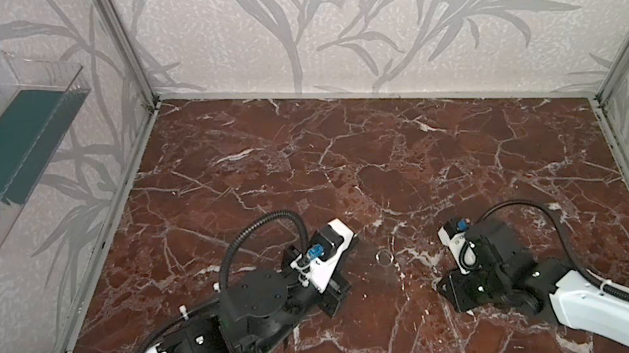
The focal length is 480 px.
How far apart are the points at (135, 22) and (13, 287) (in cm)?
59.8
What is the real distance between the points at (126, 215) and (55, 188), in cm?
15.5
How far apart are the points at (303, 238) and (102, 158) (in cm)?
73.2
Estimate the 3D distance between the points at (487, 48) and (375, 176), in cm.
42.6
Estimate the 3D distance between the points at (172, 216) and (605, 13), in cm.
107.3
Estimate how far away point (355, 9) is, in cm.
108.7
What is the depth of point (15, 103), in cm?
77.9
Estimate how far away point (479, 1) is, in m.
1.08
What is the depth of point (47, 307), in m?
0.88
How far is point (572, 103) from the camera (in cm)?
123.6
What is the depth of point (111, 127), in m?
1.11
